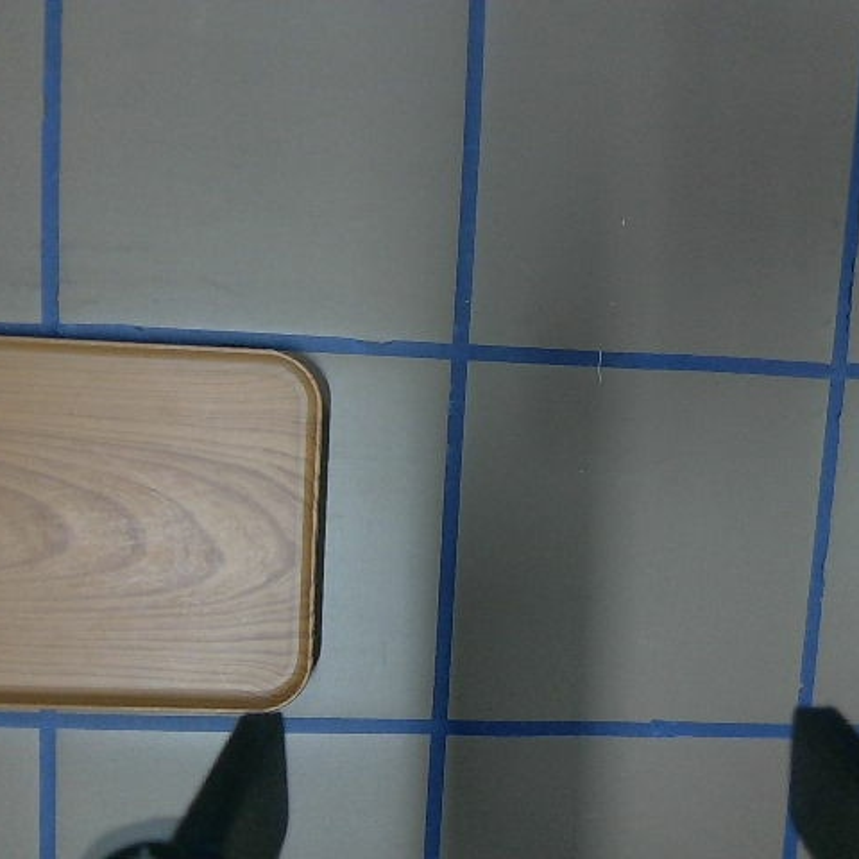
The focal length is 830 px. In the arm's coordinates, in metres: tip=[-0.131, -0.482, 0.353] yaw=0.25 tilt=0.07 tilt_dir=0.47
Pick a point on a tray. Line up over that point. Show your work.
Tray: at (108, 501)
Going straight down, the gripper lands at: (447, 473)
Gap right in the image ≈ -0.206 m
Gap up in the image ≈ -0.014 m
Image right, in the arm's axes = (cos(yaw), sin(yaw)) = (cos(0.25), sin(0.25)) = (0.969, 0.247)
Image up, in the arm's axes = (-sin(yaw), cos(yaw)) = (-0.247, 0.969)
Move = gap right × image right + gap up × image up = -0.206 × (0.969, 0.247) + (-0.014) × (-0.247, 0.969) = (-0.196, -0.064) m
Goal = tip + move = (-0.131, -0.482) + (-0.196, -0.064) = (-0.327, -0.546) m
Length of the move = √((-0.196)² + (-0.064)²) = 0.206 m
Already lined up (within 0.02 m)? 0.206 ≥ 0.02, so no
